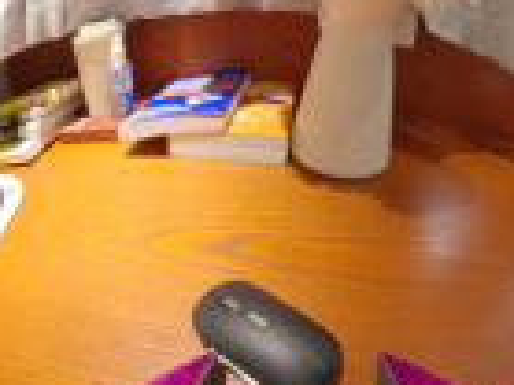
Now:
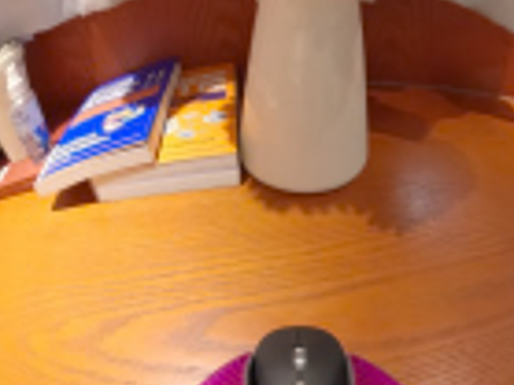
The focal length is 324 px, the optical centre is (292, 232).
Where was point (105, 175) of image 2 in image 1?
[182, 134]
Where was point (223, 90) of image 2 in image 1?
[284, 99]
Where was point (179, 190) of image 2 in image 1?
[237, 160]
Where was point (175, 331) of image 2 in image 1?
[214, 243]
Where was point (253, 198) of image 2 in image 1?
[294, 174]
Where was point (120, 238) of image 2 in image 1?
[183, 182]
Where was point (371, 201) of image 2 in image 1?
[386, 192]
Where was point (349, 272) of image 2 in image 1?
[359, 231]
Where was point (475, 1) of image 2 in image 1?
[490, 51]
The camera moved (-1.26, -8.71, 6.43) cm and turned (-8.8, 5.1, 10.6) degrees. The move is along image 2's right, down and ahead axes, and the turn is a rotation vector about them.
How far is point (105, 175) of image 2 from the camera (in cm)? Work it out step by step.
Same point in image 1: (182, 134)
Lens distortion: too large to triangulate
Estimated depth ≈ 26.7 cm
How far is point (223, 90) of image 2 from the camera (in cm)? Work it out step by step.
Same point in image 1: (284, 99)
Lens distortion: too large to triangulate
Estimated depth ≈ 34.9 cm
